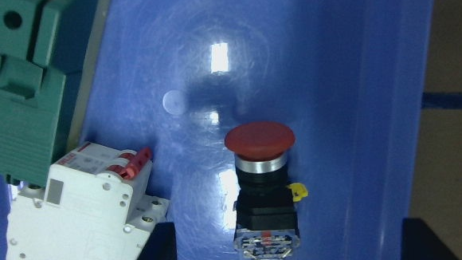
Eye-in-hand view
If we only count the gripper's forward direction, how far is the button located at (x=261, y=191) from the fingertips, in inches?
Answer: Around 1.6 inches forward.
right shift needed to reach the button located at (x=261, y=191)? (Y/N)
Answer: N
